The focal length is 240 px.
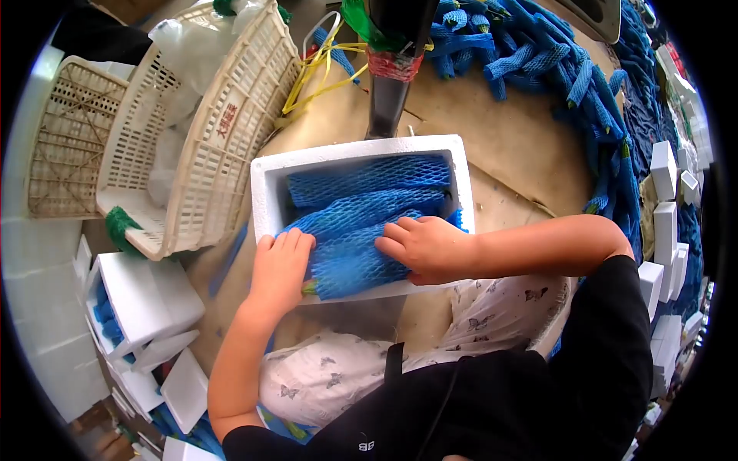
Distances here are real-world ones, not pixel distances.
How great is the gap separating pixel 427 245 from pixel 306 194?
204mm

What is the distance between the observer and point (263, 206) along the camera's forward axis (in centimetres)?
33.8

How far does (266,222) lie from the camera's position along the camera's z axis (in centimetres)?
34.2

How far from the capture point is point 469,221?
0.33 meters

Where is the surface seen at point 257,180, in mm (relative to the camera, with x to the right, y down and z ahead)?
(-157, -65, 336)

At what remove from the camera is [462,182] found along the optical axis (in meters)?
0.33

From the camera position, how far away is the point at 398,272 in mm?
320

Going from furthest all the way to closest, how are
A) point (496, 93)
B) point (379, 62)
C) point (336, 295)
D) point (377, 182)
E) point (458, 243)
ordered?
point (496, 93) → point (377, 182) → point (336, 295) → point (458, 243) → point (379, 62)

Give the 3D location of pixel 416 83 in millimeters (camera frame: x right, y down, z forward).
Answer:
(159, -388, 559)

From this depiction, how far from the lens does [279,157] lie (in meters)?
0.34

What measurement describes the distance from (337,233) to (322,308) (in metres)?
0.29

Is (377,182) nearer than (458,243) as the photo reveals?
No

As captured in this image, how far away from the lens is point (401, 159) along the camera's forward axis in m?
0.35

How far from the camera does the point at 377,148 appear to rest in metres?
0.33

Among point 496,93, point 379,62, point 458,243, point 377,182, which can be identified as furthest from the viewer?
point 496,93

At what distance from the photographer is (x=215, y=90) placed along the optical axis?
31.0 cm

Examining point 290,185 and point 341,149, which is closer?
point 341,149

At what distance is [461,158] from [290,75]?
0.50 m

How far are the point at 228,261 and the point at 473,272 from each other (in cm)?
55.6

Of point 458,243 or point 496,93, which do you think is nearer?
point 458,243

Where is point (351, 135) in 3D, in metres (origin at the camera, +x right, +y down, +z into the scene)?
(-0.020, -0.231, 0.594)

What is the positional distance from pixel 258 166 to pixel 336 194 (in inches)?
5.20

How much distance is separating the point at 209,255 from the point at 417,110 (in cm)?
69.4
